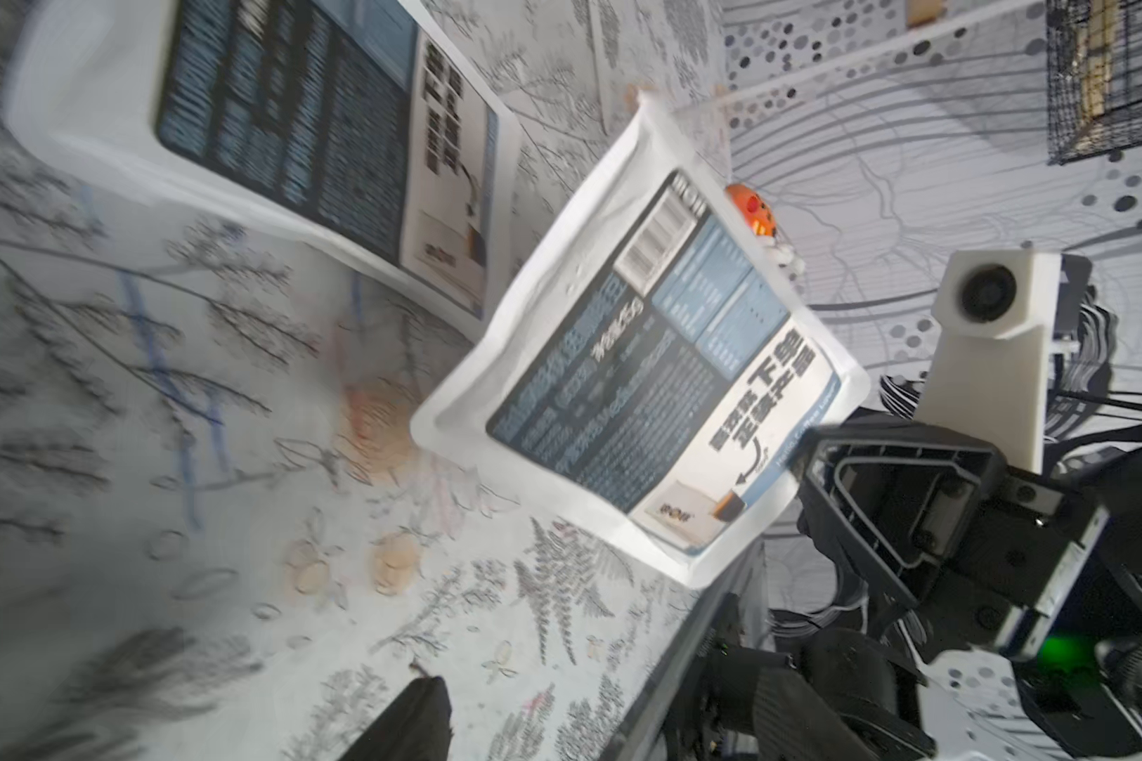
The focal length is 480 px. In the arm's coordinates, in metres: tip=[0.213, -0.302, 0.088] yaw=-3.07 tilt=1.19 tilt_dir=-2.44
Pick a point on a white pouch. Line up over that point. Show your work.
White pouch: at (641, 388)
Spot straight below the gripper: (341, 636)
Offset right in the image ≈ 0.036 m
Offset up in the image ≈ 0.064 m
Image right, in the arm's axes = (cos(yaw), sin(yaw)) = (cos(-3.07), sin(-3.07)) = (-0.997, -0.072)
Image up, in the arm's axes = (-sin(yaw), cos(yaw)) = (0.072, -0.997)
Move = offset right × image right + offset up × image up = 0.036 × (-0.997, -0.072) + 0.064 × (0.072, -0.997) = (-0.031, -0.066) m
Target = tip + move = (0.213, -0.302) + (-0.031, -0.066) = (0.182, -0.368) m
Distance to move = √((-0.031)² + (-0.066)²) = 0.073 m
Already lined up (within 0.02 m)? 0.073 ≥ 0.02, so no
